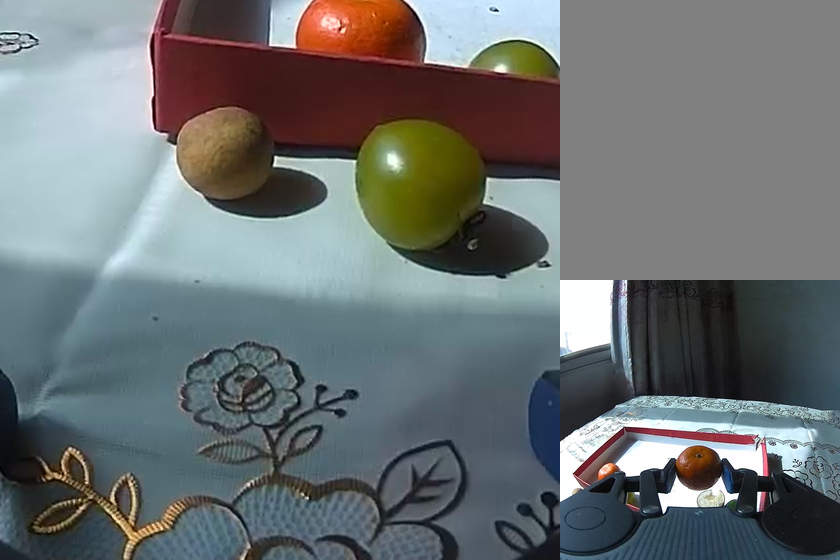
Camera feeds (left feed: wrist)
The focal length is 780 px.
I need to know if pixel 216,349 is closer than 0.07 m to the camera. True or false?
False.
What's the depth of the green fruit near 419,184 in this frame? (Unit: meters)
0.191
